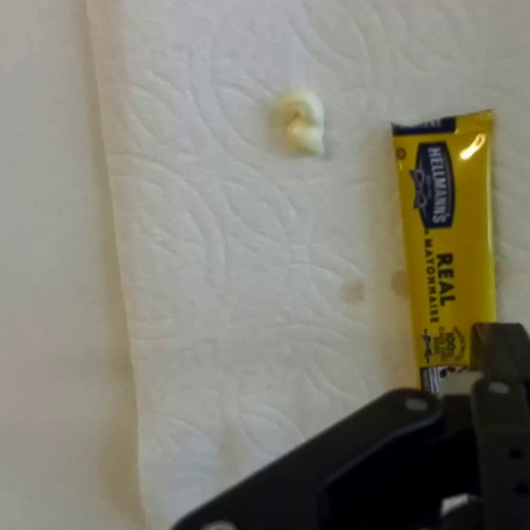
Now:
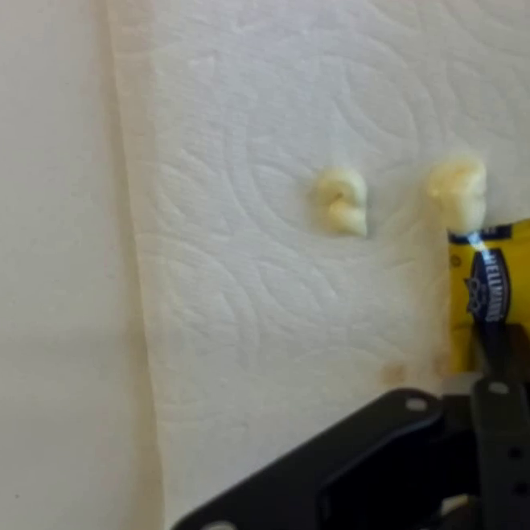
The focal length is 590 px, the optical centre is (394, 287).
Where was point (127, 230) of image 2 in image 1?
[99, 153]
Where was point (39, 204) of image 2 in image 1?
[15, 128]
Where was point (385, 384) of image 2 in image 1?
[346, 303]
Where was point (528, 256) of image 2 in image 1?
[474, 172]
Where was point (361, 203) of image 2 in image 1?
[318, 123]
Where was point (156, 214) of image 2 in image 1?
[126, 135]
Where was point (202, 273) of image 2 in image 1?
[170, 193]
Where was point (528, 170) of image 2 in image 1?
[472, 89]
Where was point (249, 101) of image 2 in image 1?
[212, 25]
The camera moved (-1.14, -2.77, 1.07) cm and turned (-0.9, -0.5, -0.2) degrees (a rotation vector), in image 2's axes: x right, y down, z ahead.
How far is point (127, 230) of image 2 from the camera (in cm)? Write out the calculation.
In image 1: (99, 153)
Lens distortion: small
Without the rotation = (99, 153) rotated by (0.9, 0.5, 0.2) degrees = (105, 143)
Parallax in y = 143 - 230 = -87 px
Pixels from centre = 143 - 287 = -144 px
Depth = (focal length × move down - pixels from centre × move ahead) / parallax = (590 × (-2.77) - (-144) × 1.07) / (-87) = (-1634.3 - (-154.08)) / (-87) = -1480.22 / (-87) = 17.0 cm
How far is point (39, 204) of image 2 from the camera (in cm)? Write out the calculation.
In image 1: (15, 128)
Lens distortion: small
Without the rotation = (15, 128) rotated by (0.9, 0.5, 0.2) degrees = (21, 118)
Parallax in y = 118 - 204 = -86 px
Pixels from centre = 118 - 287 = -169 px
Depth = (focal length × move down - pixels from centre × move ahead) / parallax = (590 × (-2.77) - (-169) × 1.07) / (-86) = (-1634.3 - (-180.83)) / (-86) = -1453.47 / (-86) = 16.9 cm
